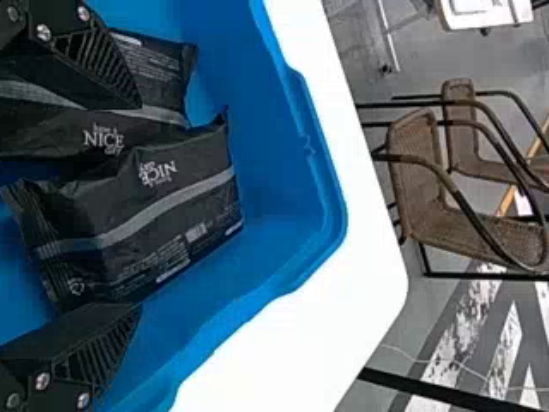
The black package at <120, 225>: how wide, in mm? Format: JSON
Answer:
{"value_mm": 75}
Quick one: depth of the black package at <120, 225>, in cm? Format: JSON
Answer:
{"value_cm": 18.3}
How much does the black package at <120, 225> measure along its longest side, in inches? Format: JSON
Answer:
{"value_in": 4.7}
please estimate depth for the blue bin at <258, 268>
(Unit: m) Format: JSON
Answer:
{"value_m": 0.228}
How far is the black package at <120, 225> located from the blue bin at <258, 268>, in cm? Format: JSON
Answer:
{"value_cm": 8.4}
